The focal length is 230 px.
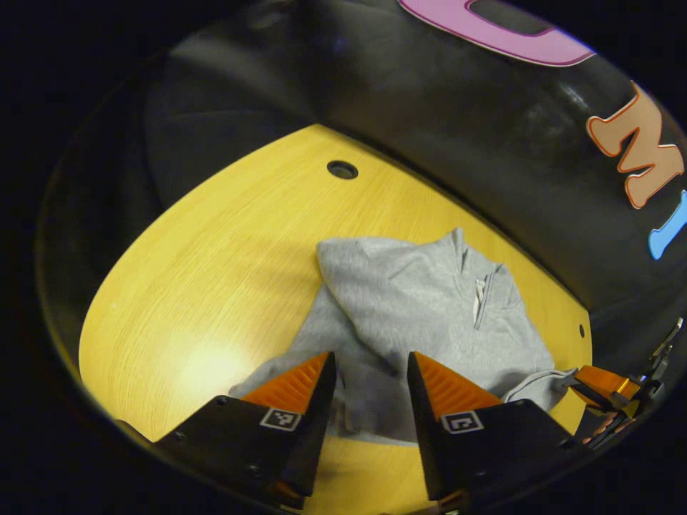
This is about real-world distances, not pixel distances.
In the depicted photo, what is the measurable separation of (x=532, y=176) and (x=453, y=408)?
415 millimetres

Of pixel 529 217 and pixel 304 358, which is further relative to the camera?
pixel 529 217

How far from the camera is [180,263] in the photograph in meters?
0.195

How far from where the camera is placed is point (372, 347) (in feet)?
0.589

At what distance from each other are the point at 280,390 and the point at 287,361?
0.085 meters

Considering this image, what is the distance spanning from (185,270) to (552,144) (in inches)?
20.13

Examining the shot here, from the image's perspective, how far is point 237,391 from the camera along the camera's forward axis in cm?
14.3

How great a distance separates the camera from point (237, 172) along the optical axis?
0.283 metres

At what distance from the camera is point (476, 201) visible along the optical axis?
391mm

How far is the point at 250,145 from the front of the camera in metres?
0.373

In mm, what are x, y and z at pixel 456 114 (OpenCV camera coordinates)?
(160, -252, 252)

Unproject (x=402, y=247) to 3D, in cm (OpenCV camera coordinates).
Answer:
(7.4, -1.4, 28.3)

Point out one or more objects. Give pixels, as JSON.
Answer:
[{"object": "sweater", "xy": [413, 307]}]

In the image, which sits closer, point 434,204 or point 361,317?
point 361,317

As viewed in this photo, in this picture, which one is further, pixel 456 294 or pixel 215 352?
pixel 456 294

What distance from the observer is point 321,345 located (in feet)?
0.609

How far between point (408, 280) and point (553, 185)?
337 millimetres

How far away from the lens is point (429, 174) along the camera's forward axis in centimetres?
39.8
